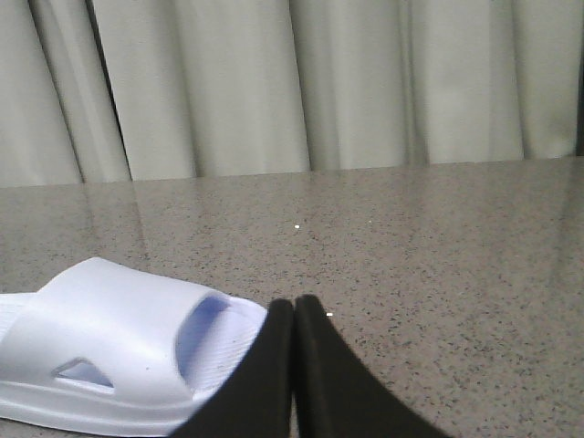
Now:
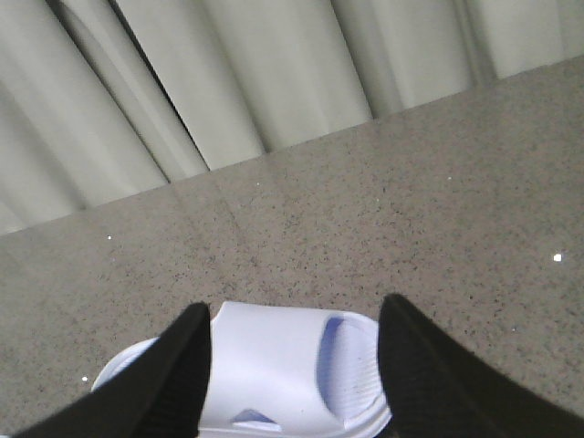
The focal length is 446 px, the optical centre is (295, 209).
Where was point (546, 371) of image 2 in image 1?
[432, 385]
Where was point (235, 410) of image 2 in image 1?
[63, 358]
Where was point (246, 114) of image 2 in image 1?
[188, 132]
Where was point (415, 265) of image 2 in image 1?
[319, 280]
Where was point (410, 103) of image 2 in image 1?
[347, 166]
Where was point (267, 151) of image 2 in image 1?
[198, 176]
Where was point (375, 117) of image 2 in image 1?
[312, 169]
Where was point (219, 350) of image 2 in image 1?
[69, 292]
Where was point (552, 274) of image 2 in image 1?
[452, 305]
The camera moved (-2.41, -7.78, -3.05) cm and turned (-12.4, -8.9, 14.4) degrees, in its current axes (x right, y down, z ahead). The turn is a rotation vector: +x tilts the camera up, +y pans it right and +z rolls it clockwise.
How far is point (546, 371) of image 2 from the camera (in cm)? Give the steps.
Match in image 1: (432, 385)
Lens distortion: small
Corrected for the turn = (432, 385) rotated by (12.4, 8.9, -14.4) degrees = (531, 242)
Shift in y = 242 - 371 = -129 px
Pixels from centre = 242 - 209 = 33 px
Depth = (focal length * move down - pixels from centre * move ahead) / shift = (446 * (-7.78) - 33 * (-3.05)) / (-129) = (-3469.88 - (-100.65)) / (-129) = -3369.23 / (-129) = 26.1 cm
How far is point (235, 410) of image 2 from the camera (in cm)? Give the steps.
Match in image 1: (63, 358)
Lens distortion: small
Corrected for the turn = (63, 358) rotated by (12.4, 8.9, -14.4) degrees = (182, 290)
Shift in y = 290 - 410 = -120 px
Pixels from centre = 290 - 209 = 81 px
Depth = (focal length * move down - pixels from centre * move ahead) / shift = (446 * (-7.78) - 81 * (-3.05)) / (-120) = (-3469.88 - (-247.05)) / (-120) = -3222.83 / (-120) = 26.9 cm
